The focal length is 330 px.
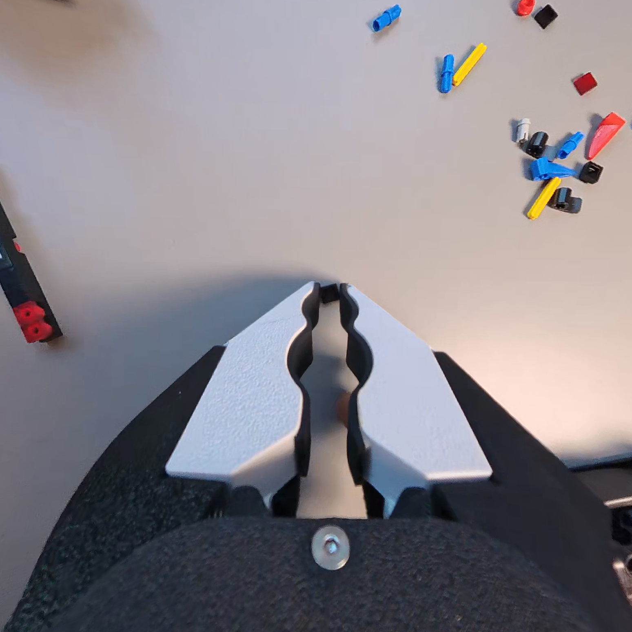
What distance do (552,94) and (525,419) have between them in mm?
163

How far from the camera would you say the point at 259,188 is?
6.22 inches

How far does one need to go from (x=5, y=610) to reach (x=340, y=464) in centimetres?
15.5

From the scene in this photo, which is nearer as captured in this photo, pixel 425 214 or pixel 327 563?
pixel 327 563

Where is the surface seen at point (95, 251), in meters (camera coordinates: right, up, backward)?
(-0.099, 0.029, -0.156)

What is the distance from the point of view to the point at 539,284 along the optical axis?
0.16m

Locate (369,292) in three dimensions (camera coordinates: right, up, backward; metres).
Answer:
(0.026, 0.011, -0.156)

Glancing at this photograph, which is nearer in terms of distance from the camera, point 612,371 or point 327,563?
point 327,563

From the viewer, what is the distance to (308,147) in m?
0.16

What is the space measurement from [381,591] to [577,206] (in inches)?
7.35

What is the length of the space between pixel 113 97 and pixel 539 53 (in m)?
0.21

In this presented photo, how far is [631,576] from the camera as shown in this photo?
10.3 centimetres

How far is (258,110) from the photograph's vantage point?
15.9 cm

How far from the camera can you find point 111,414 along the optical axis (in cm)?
15.3

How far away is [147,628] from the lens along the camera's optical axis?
4.3cm

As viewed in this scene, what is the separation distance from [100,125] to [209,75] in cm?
5.5

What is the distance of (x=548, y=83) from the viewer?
0.16 m

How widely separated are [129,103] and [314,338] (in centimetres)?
14.0

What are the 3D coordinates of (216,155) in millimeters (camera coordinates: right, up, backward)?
(-46, 76, -158)

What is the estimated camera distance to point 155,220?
0.515 ft
